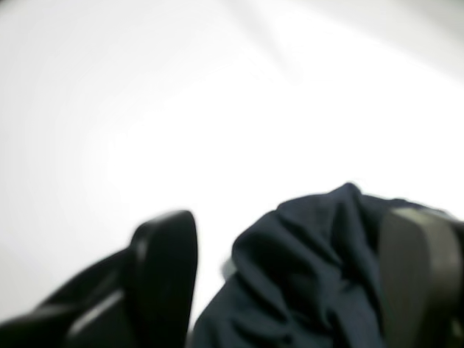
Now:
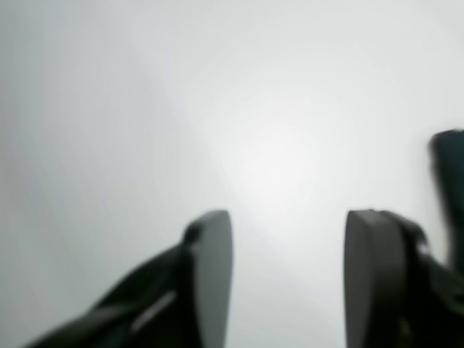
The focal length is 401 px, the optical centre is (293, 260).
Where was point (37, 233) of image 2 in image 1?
out of view
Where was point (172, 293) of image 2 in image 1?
on the gripper
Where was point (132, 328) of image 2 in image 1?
on the gripper
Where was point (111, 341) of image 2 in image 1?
on the gripper
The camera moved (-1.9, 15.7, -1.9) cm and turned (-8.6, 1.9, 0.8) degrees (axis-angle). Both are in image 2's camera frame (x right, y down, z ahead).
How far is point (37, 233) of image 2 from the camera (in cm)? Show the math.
Same point in image 1: out of view, so can't triangulate
Depth ≈ 20.5 cm
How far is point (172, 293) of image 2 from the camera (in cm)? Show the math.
Same point in image 1: it moves with the camera, so can't triangulate
Depth ≈ 8.6 cm
